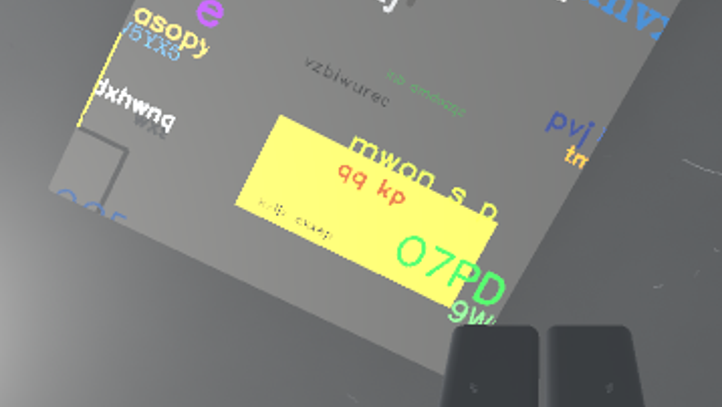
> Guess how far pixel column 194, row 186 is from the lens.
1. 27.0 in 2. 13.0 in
2.
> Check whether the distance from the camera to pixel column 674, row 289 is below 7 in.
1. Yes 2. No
2.
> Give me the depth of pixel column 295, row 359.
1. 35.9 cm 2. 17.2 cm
1.
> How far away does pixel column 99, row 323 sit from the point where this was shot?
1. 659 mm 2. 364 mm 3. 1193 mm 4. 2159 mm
2.
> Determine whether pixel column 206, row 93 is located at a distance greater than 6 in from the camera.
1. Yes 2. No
1.
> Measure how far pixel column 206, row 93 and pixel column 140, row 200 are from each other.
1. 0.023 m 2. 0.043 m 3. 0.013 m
2.
